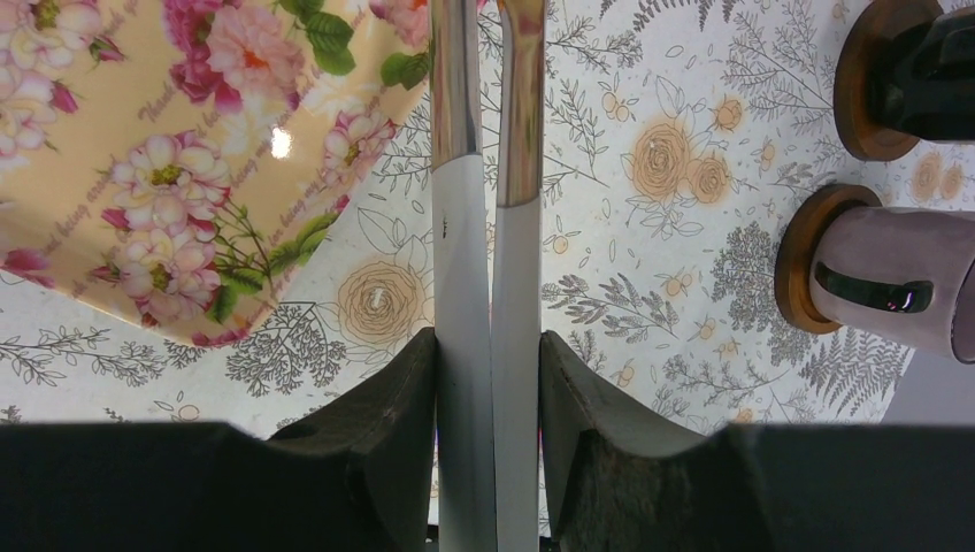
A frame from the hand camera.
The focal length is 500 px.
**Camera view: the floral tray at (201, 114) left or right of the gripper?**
Left.

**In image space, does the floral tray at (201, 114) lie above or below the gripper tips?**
Above.

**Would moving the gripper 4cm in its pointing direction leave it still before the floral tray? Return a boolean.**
True

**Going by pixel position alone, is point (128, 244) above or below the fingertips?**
Above.

